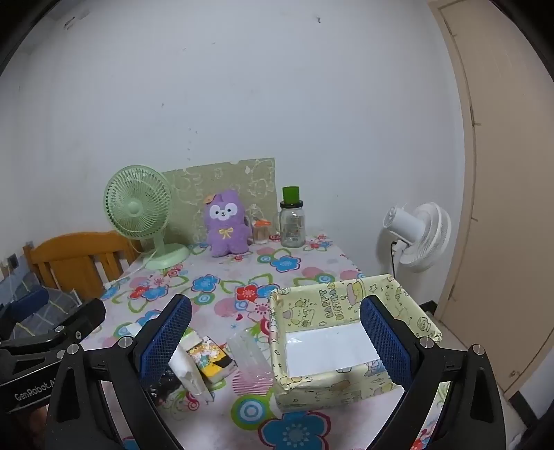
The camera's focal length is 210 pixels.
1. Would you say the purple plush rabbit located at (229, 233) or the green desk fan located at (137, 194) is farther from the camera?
I think the purple plush rabbit.
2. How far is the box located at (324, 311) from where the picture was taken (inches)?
Estimated at 12.4 inches.
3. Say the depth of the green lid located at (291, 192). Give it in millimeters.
I'd say 629 millimeters.
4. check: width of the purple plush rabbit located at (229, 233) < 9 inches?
Yep
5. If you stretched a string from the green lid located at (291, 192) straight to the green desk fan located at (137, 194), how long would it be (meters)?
Best guess: 0.443 meters.
